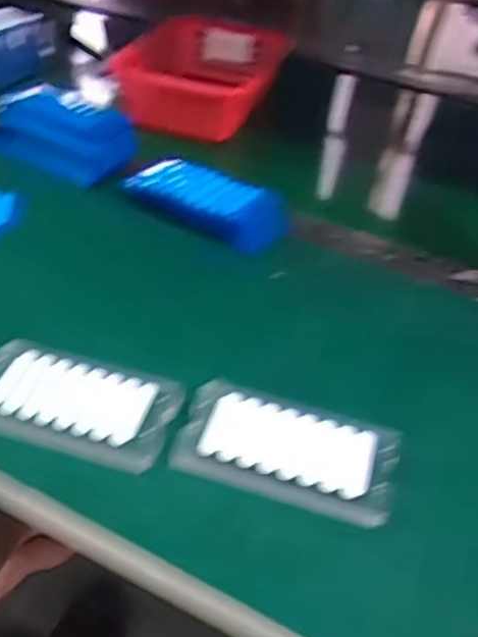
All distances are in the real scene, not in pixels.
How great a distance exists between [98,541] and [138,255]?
305 mm

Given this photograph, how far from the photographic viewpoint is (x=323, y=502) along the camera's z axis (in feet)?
1.277

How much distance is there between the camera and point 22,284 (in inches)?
23.48

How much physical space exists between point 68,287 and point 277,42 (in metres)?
0.479

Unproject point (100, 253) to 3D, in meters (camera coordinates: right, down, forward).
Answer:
(-0.122, -0.056, 0.606)

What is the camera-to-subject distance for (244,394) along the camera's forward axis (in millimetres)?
444

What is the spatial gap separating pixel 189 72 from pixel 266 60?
10.0cm

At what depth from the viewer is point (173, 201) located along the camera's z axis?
615 mm

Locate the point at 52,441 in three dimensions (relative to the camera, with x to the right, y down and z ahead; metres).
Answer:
(-0.112, 0.074, 0.400)

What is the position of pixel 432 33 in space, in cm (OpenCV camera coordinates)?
(64.5, -96.3, 265.7)

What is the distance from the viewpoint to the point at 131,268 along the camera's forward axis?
1.999 feet

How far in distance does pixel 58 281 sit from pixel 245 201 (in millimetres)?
174

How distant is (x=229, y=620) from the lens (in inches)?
13.23

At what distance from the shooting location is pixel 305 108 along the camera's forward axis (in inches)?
41.27

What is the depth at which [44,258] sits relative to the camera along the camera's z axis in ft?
1.965

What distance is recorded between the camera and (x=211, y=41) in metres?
0.912

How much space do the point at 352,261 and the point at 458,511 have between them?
0.749ft
